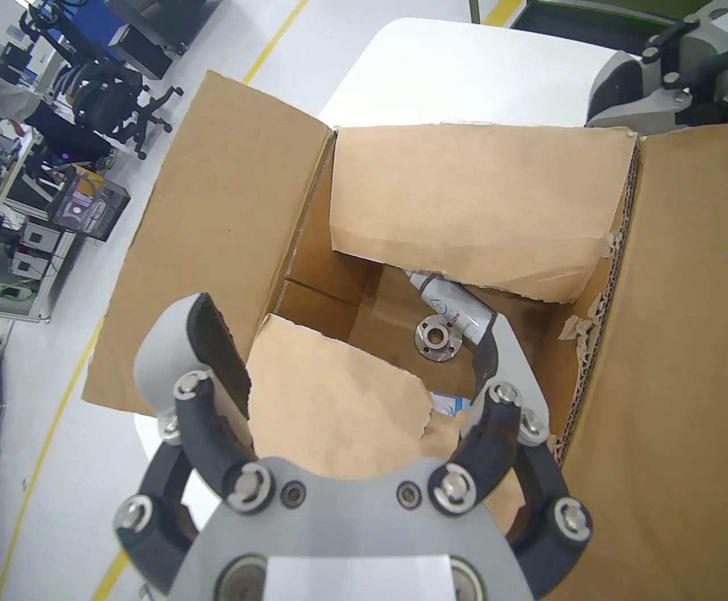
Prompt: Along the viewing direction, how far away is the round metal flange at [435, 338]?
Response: Roughly 0.329 meters from the viewpoint.

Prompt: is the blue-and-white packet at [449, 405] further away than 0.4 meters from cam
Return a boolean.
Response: false

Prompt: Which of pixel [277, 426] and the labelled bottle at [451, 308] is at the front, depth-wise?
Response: Pixel [277, 426], I think.

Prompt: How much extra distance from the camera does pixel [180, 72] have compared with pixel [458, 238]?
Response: Just about 2.138 meters.

